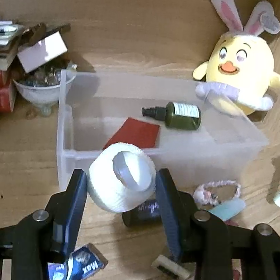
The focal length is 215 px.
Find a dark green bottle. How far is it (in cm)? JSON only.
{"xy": [174, 114], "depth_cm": 32.3}
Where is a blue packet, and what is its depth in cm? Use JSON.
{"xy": [77, 269], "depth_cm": 15.0}
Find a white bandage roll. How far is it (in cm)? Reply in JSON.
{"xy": [122, 182], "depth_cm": 11.3}
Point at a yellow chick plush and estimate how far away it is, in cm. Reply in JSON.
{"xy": [241, 77], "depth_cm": 35.4}
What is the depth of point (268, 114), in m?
0.415
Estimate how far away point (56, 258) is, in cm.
6.3
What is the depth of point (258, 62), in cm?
33.8
